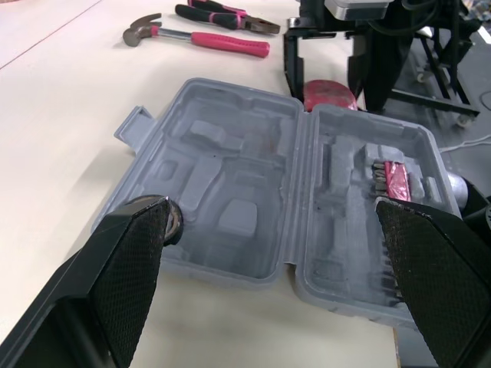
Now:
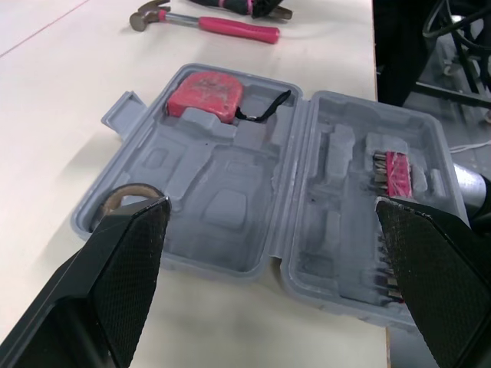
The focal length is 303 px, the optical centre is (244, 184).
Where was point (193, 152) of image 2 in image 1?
[204, 165]
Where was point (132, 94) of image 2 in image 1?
[142, 109]
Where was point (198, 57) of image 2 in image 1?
[196, 72]
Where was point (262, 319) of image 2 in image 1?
[281, 323]
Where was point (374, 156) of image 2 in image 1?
[373, 166]
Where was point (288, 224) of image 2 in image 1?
[300, 232]
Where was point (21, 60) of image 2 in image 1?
[19, 72]
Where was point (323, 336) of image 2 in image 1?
[338, 337]
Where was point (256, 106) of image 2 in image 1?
[259, 119]
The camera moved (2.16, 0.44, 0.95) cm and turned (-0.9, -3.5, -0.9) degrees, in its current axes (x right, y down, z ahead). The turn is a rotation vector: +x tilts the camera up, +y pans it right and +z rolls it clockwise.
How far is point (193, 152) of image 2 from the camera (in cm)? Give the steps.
Match in image 1: (204, 165)
Lens distortion: small
Without the rotation = (204, 165) rotated by (0.9, 3.5, 0.9) degrees = (223, 160)
Disparity in x = 223 - 193 = 30 px
Pixels from centre = 223 - 244 = -21 px
Depth = (focal length · move right - pixels from centre · move ahead) / disparity = (303 · 2.16 - (-21) · 0.95) / 30 = (654.48 - (-19.95)) / 30 = 674.43 / 30 = 22.5 cm
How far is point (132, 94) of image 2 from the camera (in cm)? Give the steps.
Match in image 1: (142, 109)
Lens distortion: small
Without the rotation = (142, 109) rotated by (0.9, 3.5, 0.9) degrees = (163, 104)
Disparity in x = 163 - 132 = 31 px
Pixels from centre = 163 - 244 = -81 px
Depth = (focal length · move right - pixels from centre · move ahead) / disparity = (303 · 2.16 - (-81) · 0.95) / 31 = (654.48 - (-76.95)) / 31 = 731.43 / 31 = 23.6 cm
